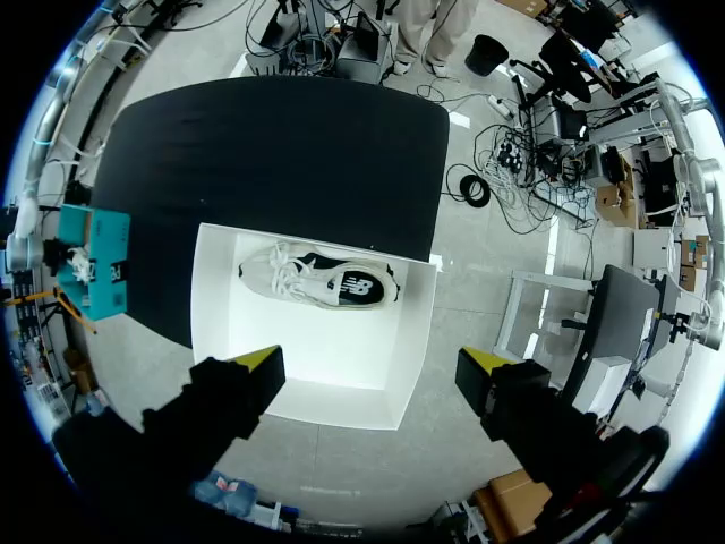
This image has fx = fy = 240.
true distance the shoebox at column 354, row 363 to the sneaker at column 296, row 272 (mm)	237
breadth of the sneaker at column 296, row 272 (mm)	86
the sneaker at column 296, row 272 depth (mm)	384
